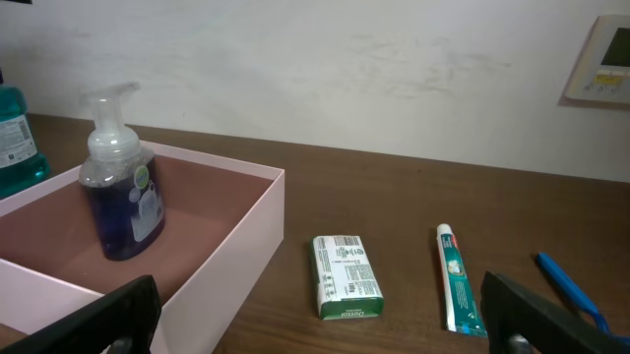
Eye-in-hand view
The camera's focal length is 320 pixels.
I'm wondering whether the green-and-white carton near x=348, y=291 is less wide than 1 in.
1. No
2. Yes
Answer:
1
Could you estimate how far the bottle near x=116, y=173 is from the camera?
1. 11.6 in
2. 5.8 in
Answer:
1
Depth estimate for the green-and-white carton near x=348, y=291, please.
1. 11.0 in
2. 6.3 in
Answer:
1
